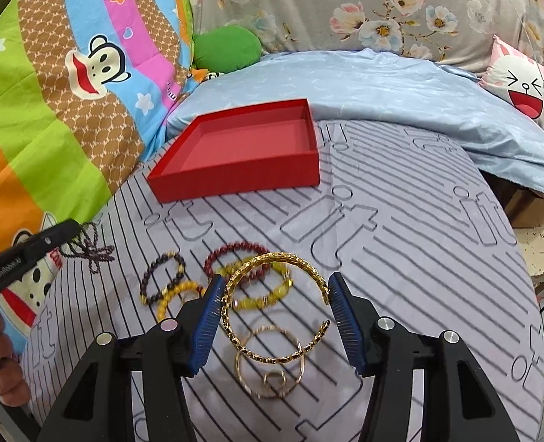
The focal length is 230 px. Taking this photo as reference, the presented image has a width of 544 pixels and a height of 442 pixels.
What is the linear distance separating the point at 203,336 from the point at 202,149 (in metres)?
0.417

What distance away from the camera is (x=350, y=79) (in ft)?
1.819

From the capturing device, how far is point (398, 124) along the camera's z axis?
1.300 feet

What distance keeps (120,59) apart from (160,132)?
0.259 metres

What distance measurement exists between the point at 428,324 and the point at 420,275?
5.0cm

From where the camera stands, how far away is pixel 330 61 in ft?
2.567

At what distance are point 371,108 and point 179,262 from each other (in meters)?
0.438

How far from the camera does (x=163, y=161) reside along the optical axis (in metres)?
0.341

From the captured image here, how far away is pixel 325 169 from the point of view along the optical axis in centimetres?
31.8

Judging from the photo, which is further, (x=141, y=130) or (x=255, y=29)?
(x=255, y=29)

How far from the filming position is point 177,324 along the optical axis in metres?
0.073

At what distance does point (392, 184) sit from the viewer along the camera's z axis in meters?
0.274

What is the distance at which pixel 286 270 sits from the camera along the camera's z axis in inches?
8.43

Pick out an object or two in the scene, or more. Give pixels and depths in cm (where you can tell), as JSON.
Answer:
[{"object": "blue blanket", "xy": [389, 93], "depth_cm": 45.1}, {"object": "dark red bead bracelet", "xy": [235, 251]}, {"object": "open gold chain bangle", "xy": [277, 257]}, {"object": "string", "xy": [89, 251]}, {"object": "ring", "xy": [274, 380]}]

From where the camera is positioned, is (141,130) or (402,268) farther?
(141,130)

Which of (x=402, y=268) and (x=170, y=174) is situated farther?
(x=170, y=174)

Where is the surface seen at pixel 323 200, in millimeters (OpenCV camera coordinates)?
(62, -25, 275)

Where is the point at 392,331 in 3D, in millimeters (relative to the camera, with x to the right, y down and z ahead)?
(41, 38, 66)
